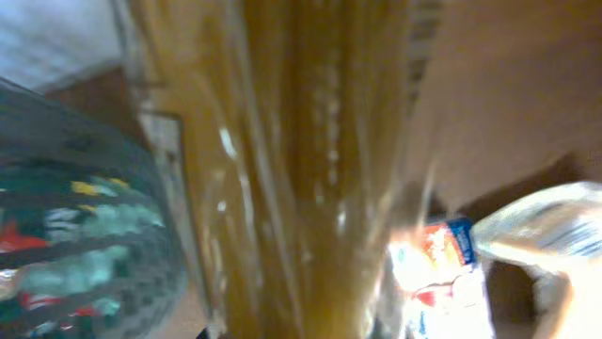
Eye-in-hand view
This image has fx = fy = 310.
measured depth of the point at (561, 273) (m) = 0.264
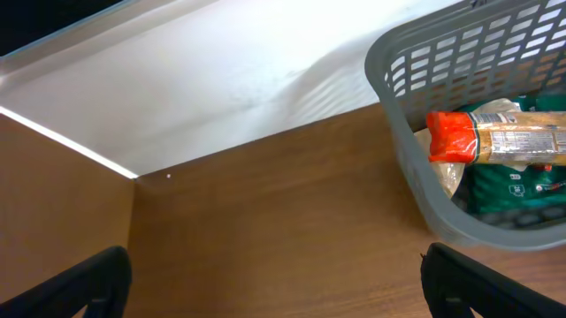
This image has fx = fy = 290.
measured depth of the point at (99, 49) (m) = 0.457
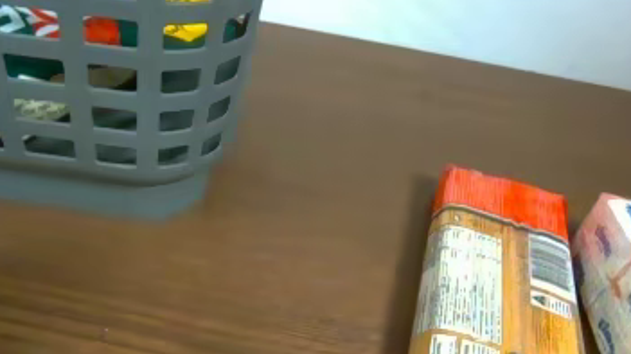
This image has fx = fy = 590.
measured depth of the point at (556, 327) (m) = 0.293
